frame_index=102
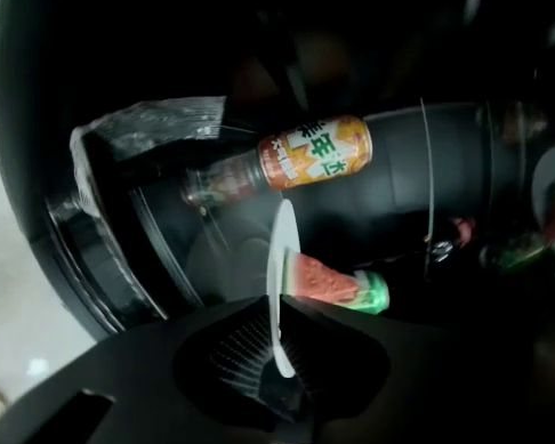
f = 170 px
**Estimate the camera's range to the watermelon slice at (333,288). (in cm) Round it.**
Roughly 15cm

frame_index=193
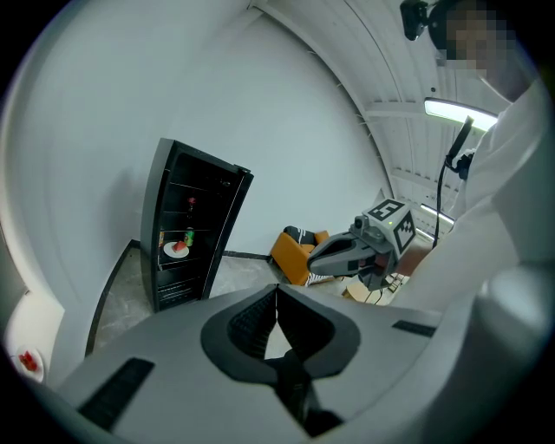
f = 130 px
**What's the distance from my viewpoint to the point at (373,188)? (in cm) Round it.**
Roughly 242cm

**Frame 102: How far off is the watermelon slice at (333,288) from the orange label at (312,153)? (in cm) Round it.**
Roughly 13cm

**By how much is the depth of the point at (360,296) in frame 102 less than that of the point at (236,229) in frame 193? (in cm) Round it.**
131cm

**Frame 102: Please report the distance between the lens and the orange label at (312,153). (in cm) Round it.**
Roughly 16cm

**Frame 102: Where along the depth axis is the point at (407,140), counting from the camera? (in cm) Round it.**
Roughly 22cm

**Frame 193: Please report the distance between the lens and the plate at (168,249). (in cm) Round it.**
Roughly 64cm

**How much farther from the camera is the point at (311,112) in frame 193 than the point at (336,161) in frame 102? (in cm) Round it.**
103cm

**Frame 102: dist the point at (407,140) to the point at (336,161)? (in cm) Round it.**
Roughly 18cm

